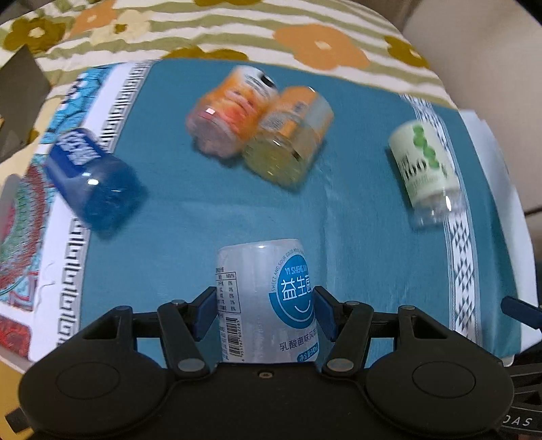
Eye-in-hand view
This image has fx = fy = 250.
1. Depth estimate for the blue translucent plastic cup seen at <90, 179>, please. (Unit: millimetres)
156 mm
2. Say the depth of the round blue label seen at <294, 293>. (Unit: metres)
0.130 m
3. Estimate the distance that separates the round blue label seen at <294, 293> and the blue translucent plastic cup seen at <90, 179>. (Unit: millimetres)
169 mm
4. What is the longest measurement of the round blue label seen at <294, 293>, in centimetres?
3.6 cm
